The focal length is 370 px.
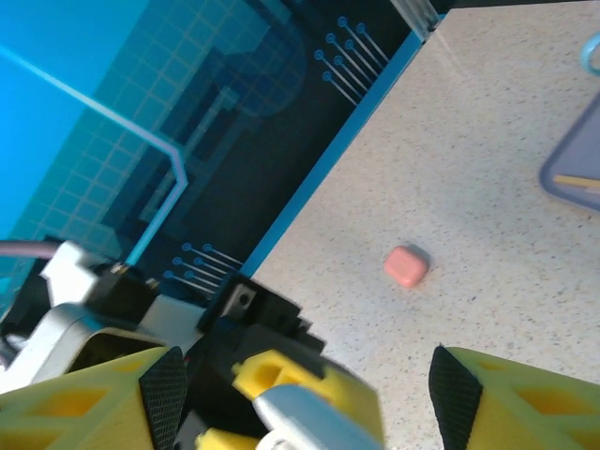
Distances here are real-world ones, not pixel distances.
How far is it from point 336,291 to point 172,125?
406 millimetres

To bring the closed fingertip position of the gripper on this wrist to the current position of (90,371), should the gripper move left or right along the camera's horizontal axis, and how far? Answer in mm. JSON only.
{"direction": "left", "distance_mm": 45}

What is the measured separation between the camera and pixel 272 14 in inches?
25.10

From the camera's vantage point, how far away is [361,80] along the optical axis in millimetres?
760

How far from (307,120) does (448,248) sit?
412 millimetres

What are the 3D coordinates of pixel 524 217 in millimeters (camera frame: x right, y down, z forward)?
(257, -14, 420)

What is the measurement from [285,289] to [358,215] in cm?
19.1

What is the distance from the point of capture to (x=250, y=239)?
81.7 centimetres

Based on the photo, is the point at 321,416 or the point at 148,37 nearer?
the point at 321,416

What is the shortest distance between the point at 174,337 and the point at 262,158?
61.2cm

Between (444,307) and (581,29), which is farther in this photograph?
(581,29)

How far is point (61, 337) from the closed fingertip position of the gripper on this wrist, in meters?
0.081

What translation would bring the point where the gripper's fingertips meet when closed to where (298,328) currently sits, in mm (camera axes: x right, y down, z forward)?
(-3, 18, 102)

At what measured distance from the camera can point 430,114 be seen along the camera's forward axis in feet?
1.966

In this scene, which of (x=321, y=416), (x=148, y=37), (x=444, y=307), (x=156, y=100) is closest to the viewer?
(x=321, y=416)

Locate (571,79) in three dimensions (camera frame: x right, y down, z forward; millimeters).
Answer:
(335, -186, 450)

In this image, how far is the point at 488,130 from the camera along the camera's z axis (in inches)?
19.88

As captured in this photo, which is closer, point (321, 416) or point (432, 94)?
point (321, 416)

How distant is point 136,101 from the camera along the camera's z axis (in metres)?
0.611

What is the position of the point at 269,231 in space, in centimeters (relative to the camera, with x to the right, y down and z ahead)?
(-7.1, 0.5, 81.8)

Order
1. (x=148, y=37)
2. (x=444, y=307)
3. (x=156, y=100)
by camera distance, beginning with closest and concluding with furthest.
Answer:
(x=444, y=307) → (x=148, y=37) → (x=156, y=100)

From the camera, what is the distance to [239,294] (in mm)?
178

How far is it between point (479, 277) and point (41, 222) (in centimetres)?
68.9

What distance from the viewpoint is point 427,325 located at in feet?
1.468

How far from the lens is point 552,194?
1.306ft

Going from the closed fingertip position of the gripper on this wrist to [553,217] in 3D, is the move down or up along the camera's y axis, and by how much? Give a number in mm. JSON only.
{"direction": "up", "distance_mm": 46}

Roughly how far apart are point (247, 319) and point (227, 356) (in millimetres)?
29
